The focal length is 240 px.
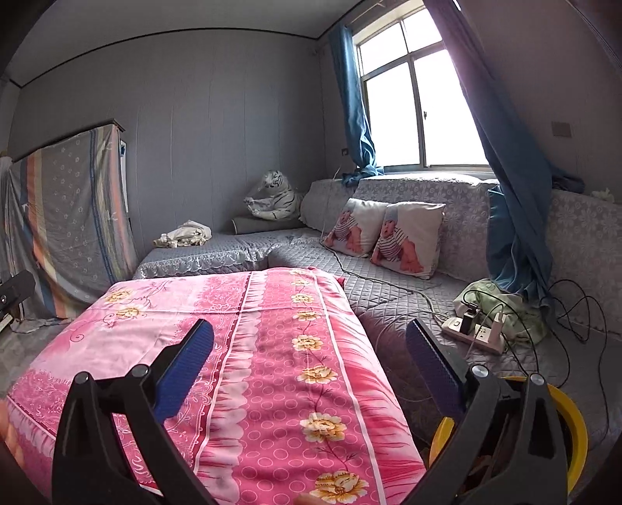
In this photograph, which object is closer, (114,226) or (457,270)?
(457,270)

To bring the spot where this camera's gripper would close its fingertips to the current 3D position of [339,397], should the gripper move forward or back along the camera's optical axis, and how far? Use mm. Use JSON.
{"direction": "forward", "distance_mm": 128}

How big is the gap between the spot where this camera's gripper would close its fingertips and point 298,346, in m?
0.27

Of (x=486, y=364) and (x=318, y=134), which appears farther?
(x=318, y=134)

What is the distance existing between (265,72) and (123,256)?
2.48 metres

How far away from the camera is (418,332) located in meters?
0.10

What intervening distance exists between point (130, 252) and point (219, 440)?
2.11 metres

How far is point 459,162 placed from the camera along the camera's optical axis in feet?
4.68

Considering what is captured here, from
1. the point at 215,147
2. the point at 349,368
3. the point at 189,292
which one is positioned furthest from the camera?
the point at 215,147

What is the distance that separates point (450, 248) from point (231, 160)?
2.20 meters

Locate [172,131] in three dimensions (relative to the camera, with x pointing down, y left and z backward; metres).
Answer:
(-1.254, 1.437, -1.944)

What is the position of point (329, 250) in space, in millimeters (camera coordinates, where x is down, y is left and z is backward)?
(-12, -119, -1507)

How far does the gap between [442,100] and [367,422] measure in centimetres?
203.9

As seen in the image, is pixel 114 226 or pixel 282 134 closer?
pixel 114 226

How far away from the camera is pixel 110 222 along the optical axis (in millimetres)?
1457

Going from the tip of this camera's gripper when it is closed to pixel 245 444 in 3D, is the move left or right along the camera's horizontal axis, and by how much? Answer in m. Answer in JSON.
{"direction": "left", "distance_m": 0.072}

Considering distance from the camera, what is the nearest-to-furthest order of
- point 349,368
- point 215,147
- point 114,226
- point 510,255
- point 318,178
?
point 349,368, point 510,255, point 114,226, point 215,147, point 318,178

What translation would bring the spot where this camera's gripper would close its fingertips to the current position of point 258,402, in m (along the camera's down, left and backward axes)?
(0.153, 0.067, -0.126)

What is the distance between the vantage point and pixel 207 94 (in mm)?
1991

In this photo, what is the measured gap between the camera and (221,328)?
1.440 feet

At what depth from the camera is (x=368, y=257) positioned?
4.468 ft

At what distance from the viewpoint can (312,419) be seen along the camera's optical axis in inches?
8.96

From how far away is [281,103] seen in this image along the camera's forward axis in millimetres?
2367

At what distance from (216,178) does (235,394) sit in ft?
7.86

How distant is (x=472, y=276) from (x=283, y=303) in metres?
0.89

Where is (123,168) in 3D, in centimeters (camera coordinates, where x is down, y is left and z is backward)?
(-83.4, 186.1, -172.5)

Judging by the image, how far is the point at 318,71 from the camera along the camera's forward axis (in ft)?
8.00
